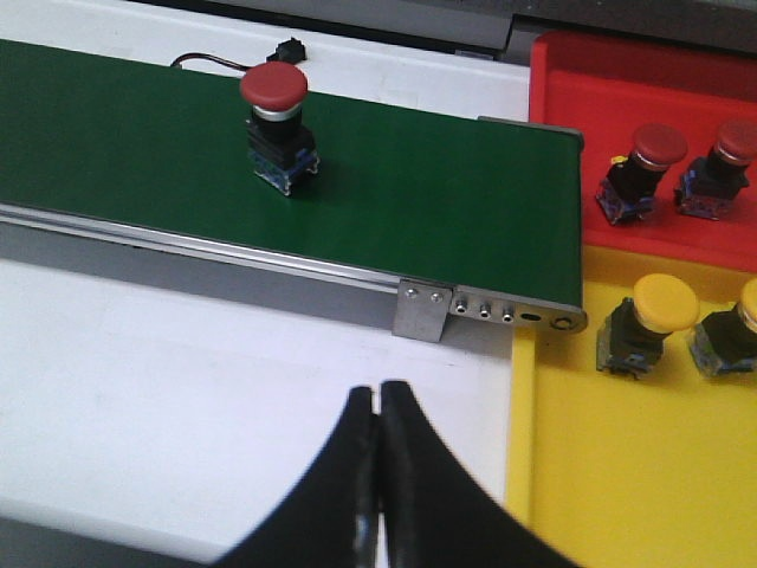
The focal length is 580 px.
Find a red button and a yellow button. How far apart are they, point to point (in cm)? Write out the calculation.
Red button: pixel (275, 85), depth ≈ 33.3 cm
Yellow button: pixel (666, 302), depth ≈ 33.7 cm
Gap across the image ≈ 25.6 cm
Depth gap = 33.7 − 33.3 = 0.4 cm
Total distance = √(gap across the image² + depth gap²) = √(25.6² + 0.4²) = 25.6 cm
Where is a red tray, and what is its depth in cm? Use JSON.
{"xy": [600, 85], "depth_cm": 56.5}
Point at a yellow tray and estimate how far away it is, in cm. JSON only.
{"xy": [632, 472], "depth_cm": 35.6}
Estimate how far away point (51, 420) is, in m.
0.36
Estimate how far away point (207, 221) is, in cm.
36.6
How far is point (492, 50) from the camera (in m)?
0.59
